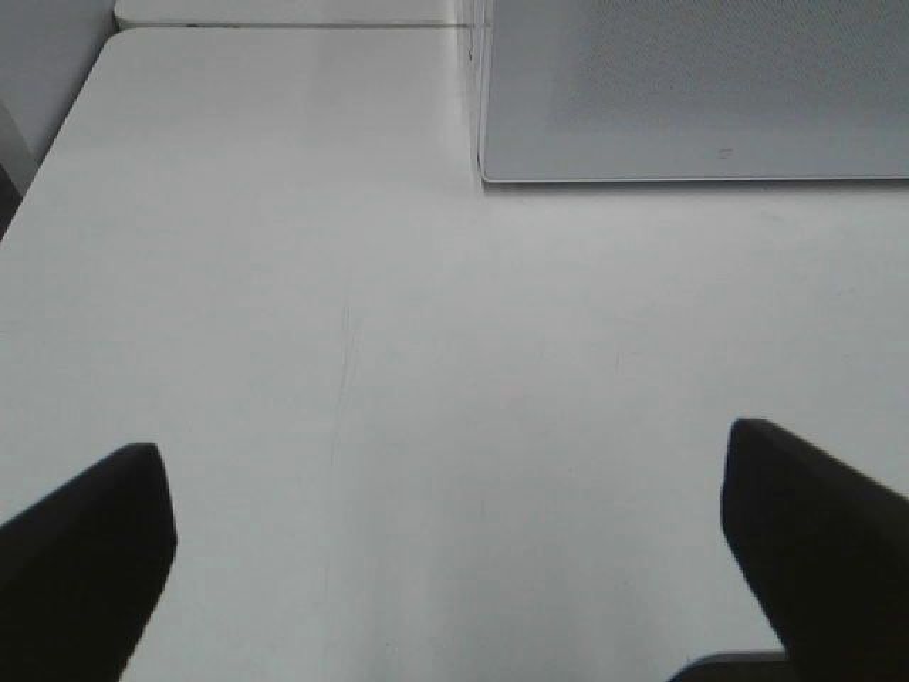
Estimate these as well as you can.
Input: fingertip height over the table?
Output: The tips are 248 mm up.
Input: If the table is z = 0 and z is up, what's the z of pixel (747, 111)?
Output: It's 69 mm up.
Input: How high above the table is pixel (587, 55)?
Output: Its height is 114 mm.
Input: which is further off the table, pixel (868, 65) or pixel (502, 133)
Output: Pixel (868, 65) is higher.
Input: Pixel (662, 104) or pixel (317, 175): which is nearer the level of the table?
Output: Pixel (317, 175) is lower.
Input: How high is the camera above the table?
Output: The camera is at 362 mm.
